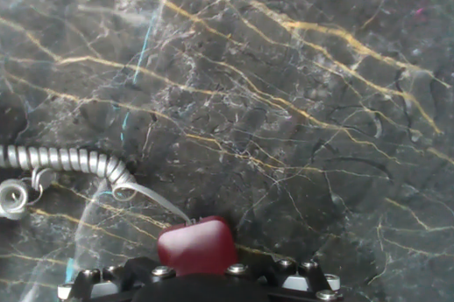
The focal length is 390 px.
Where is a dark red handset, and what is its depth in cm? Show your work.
Pixel: (195, 246)
Endpoints: (160, 259), (233, 240)
Size in pixels = √((233 - 160)² + (259 - 240)²) = 75 px
Real size ≈ 4.6 cm
Depth = focal length × real size / size in pixels = 390 × 4.6 / 75 = 23.9 cm
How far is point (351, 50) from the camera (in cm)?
21.4
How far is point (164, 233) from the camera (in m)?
0.242
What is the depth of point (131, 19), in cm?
20.5
